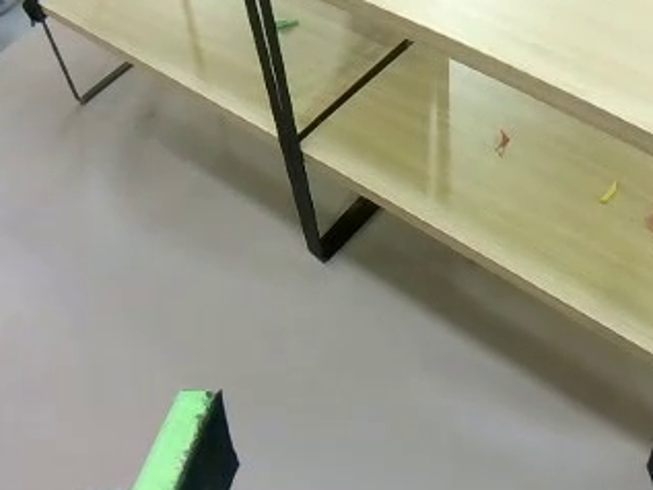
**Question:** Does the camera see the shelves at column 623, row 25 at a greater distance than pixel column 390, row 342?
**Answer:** no

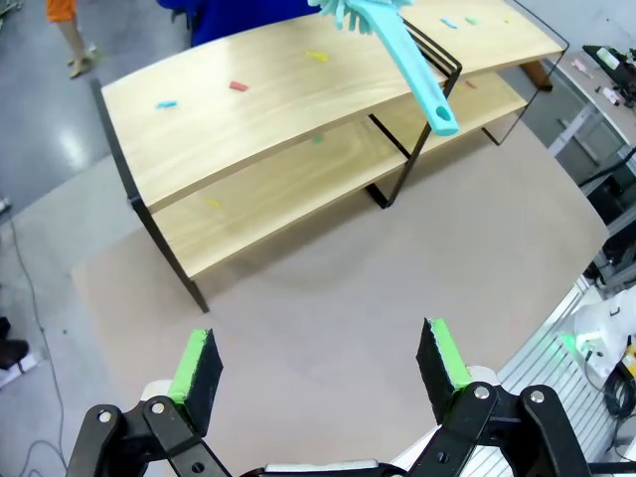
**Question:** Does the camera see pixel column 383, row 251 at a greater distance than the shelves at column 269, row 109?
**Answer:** yes

